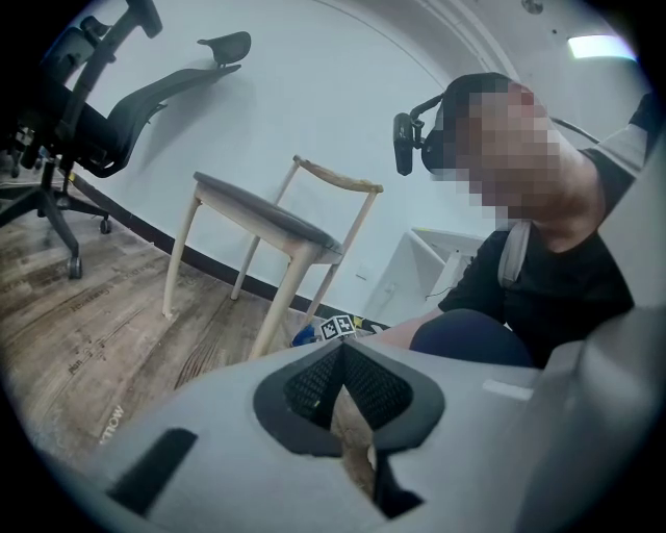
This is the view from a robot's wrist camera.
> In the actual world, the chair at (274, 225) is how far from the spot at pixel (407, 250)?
0.973m
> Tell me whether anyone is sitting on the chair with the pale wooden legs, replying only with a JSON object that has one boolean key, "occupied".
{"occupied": false}
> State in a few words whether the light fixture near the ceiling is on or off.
Switched on
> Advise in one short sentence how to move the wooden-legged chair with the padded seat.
Grip it firmly by the backrest and seat frame, then lift it clear of the floor rather than dragging it.
